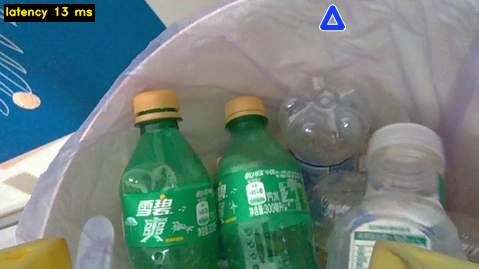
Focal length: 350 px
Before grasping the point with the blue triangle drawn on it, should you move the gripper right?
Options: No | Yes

Yes

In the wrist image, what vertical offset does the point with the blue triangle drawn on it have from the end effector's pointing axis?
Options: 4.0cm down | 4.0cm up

4.0cm up

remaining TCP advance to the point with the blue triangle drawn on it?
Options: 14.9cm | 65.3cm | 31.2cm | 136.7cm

14.9cm

